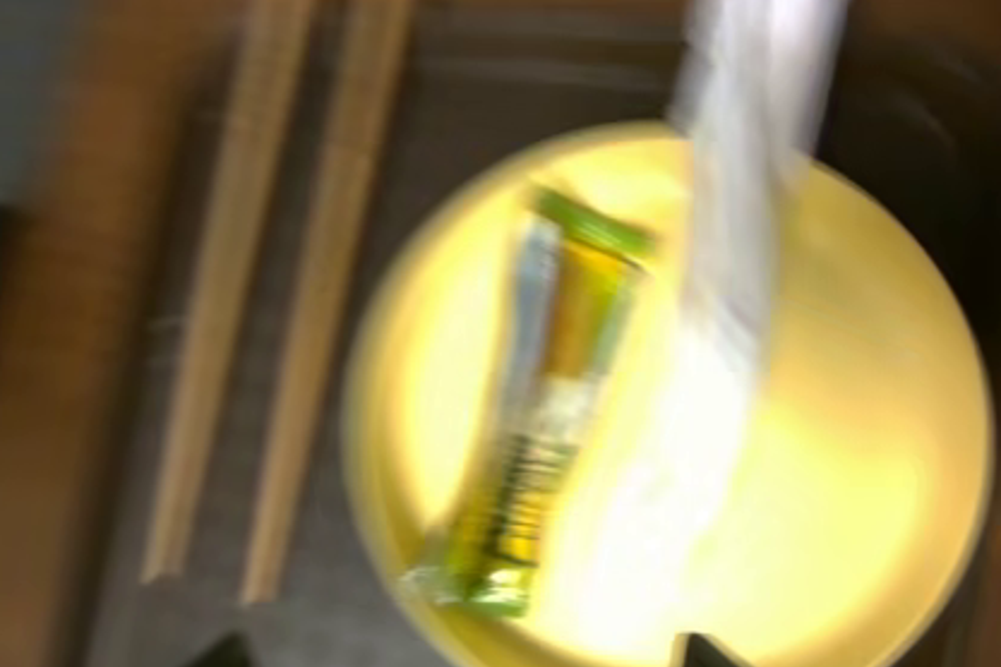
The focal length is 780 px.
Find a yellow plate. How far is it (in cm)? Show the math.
Position in the image: (824, 567)
Edge pixels: (356, 354), (977, 523)
Span in pixels = √((977 − 356)² + (523 − 354)²) = 644 px
Physical span ≈ 18.9 cm
Distance = focal length × physical span / span in pixels = 780 × 18.9 / 644 = 22.9 cm
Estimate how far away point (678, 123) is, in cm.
25.8
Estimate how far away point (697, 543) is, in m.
0.24
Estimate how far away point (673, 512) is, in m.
0.24
